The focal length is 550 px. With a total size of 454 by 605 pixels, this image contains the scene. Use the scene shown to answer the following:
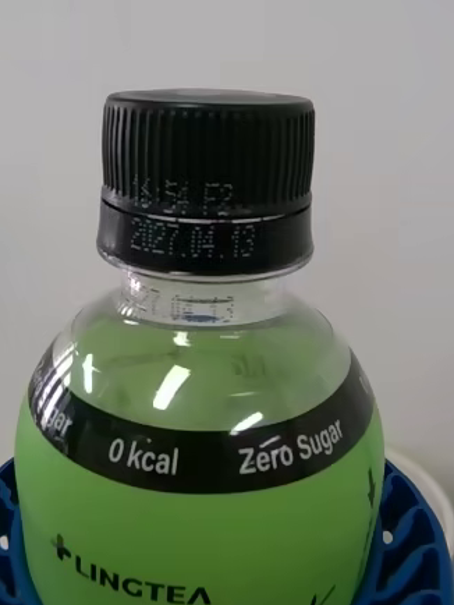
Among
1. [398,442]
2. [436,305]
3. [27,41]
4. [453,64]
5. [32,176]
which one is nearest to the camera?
[453,64]

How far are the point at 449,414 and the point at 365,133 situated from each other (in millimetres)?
197

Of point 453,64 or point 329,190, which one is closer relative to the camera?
point 453,64

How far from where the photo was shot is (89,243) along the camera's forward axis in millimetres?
505

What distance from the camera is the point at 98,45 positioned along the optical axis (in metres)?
0.438

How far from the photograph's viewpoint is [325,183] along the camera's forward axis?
379 millimetres

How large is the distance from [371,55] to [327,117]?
47 mm

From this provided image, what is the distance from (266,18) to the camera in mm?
369

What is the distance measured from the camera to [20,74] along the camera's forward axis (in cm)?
48.4

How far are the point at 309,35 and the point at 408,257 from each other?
0.533 feet

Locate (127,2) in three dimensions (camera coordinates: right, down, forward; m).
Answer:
(-0.079, -0.239, 0.414)

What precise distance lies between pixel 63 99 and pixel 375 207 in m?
0.292

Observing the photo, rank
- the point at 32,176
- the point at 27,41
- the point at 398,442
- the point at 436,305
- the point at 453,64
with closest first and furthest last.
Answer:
the point at 453,64 < the point at 436,305 < the point at 398,442 < the point at 27,41 < the point at 32,176

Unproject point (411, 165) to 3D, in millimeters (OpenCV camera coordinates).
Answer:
(118, -88, 350)

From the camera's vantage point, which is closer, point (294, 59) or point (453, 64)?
point (453, 64)

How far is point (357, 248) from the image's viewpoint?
380mm

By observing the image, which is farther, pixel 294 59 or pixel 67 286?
pixel 67 286

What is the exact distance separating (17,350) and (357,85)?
45.1 centimetres

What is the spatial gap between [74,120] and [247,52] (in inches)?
7.03

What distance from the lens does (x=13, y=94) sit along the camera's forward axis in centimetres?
49.4

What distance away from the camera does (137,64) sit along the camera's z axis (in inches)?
16.80

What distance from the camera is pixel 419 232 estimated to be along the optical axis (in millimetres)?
358

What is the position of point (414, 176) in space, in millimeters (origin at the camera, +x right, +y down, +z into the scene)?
(120, -81, 351)
